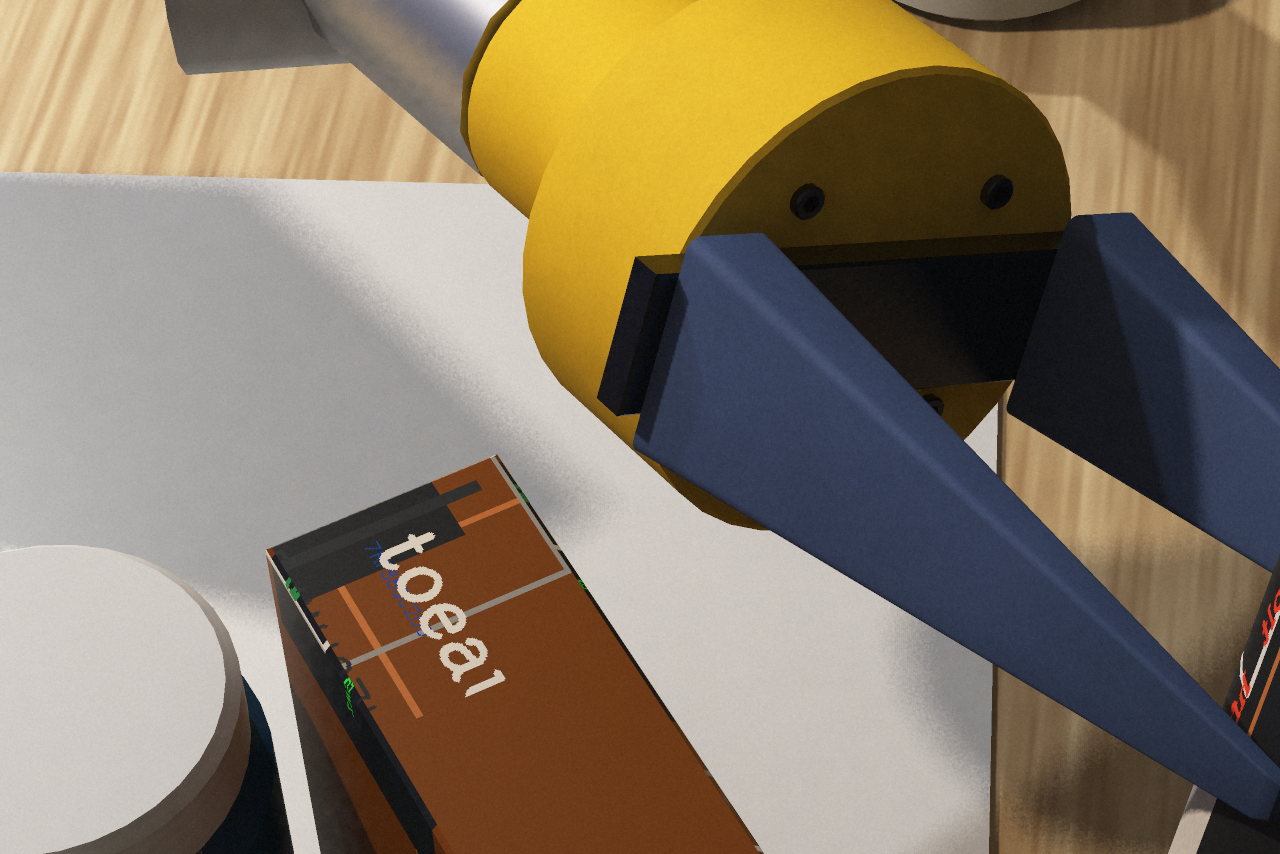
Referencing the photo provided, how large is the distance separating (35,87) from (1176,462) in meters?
0.389

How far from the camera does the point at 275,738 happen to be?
27.57 inches

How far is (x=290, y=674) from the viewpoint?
1.742 ft

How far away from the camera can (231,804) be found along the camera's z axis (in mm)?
520

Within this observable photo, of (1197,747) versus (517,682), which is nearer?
(1197,747)

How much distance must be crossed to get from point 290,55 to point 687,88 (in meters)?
0.123

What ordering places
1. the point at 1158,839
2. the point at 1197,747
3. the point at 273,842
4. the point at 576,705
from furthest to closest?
the point at 1158,839 → the point at 273,842 → the point at 576,705 → the point at 1197,747

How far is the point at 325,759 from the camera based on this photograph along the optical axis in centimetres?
53.1

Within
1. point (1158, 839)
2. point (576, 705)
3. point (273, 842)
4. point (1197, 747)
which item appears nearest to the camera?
point (1197, 747)

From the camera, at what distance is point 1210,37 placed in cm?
82.1

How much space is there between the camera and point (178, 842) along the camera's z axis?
0.510 metres

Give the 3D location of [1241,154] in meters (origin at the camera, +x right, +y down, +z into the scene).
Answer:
(0.129, -0.058, 0.796)

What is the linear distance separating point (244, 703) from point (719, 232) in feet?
0.319

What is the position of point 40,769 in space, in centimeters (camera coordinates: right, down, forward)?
(-8.2, 4.7, 50.9)

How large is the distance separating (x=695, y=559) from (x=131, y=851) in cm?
23.7

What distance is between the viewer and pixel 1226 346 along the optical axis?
50.3 centimetres

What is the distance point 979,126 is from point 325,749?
127mm

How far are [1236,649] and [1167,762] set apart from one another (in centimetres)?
28.1

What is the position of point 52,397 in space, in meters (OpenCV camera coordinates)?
(-0.120, -0.006, 0.761)

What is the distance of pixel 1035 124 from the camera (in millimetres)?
516

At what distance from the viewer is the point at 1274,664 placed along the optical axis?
42.4cm

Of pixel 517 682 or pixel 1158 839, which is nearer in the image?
pixel 517 682
